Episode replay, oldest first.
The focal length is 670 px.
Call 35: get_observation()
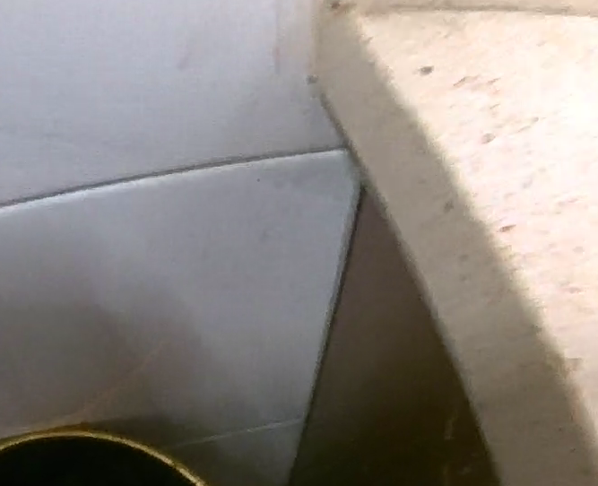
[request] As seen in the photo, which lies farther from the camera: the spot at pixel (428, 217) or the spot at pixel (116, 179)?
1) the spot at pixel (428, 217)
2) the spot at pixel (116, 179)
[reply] 2
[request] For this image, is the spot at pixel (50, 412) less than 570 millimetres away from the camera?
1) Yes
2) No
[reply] 1
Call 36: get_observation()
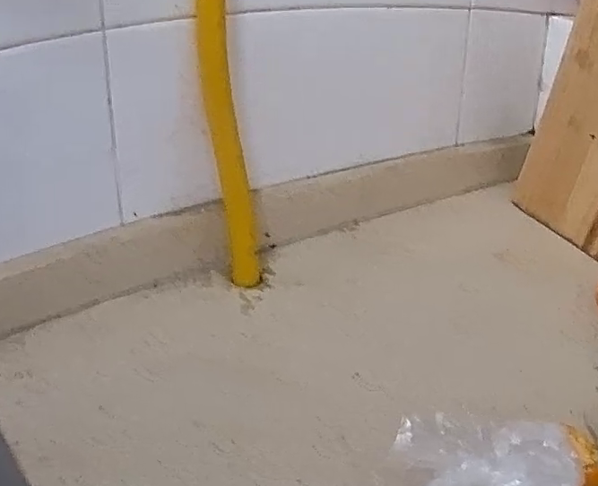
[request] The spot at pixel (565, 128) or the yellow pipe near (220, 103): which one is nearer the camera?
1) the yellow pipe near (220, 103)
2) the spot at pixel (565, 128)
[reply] 1
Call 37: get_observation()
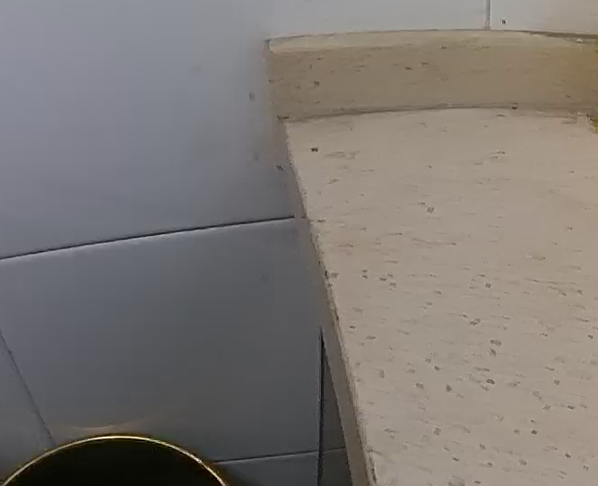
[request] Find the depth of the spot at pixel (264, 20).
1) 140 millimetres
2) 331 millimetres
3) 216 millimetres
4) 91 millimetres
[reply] 2
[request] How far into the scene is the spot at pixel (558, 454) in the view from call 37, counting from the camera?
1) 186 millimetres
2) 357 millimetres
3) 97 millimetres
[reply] 1
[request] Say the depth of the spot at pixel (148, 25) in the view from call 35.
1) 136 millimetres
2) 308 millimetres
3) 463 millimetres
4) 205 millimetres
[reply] 4
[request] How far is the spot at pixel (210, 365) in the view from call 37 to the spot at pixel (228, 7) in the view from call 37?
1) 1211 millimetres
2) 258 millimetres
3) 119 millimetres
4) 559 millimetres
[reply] 2
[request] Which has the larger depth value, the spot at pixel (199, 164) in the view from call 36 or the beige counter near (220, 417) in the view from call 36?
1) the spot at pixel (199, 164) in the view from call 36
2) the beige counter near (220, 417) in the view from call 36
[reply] 1
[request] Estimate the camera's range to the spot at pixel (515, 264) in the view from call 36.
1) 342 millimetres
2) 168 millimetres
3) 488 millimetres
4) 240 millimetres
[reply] 3
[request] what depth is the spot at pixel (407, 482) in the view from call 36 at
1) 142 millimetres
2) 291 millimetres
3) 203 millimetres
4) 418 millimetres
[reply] 2
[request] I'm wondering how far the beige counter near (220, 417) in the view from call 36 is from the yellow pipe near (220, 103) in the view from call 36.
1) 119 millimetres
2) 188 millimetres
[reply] 2
